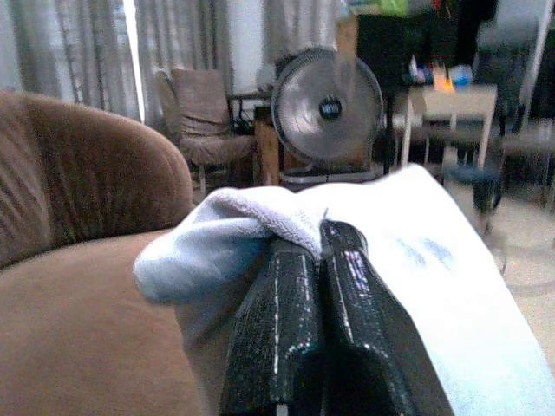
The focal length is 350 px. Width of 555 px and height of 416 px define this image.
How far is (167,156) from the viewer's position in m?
0.832

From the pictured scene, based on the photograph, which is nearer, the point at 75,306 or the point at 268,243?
the point at 268,243

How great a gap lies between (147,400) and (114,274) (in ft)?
0.828

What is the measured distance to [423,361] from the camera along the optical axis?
0.060 m

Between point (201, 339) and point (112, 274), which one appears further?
point (112, 274)

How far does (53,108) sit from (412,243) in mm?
860

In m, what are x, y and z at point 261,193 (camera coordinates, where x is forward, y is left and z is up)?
(0.092, 0.004, 0.004)

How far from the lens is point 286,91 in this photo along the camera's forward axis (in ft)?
4.536

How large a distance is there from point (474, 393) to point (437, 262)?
44mm

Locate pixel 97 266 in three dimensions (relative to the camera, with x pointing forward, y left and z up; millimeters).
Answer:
(590, 300, -97)

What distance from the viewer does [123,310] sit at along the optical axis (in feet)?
1.498

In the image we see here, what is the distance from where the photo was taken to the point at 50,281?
55.4cm

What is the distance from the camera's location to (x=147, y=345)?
0.407 meters

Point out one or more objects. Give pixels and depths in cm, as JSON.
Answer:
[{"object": "fabric", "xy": [234, 234], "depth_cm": 8.7}, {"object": "fan", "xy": [327, 106], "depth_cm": 136.3}]

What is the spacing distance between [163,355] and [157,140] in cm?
56.3

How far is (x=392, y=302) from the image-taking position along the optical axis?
66mm

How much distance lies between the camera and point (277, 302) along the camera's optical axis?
0.063m

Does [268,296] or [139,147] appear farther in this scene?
[139,147]
